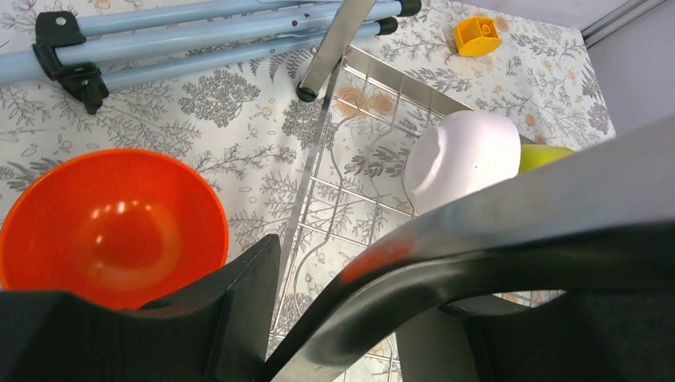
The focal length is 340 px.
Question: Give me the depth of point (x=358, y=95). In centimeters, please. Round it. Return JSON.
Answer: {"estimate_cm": 38}

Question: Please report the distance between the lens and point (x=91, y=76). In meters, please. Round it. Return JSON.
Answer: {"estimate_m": 0.25}

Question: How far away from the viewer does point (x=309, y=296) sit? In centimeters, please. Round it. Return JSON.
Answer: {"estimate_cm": 31}

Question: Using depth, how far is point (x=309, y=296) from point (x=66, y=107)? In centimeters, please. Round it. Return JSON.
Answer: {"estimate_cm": 25}

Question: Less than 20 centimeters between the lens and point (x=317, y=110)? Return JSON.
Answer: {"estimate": false}

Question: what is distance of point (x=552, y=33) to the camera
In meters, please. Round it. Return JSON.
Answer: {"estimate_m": 0.58}

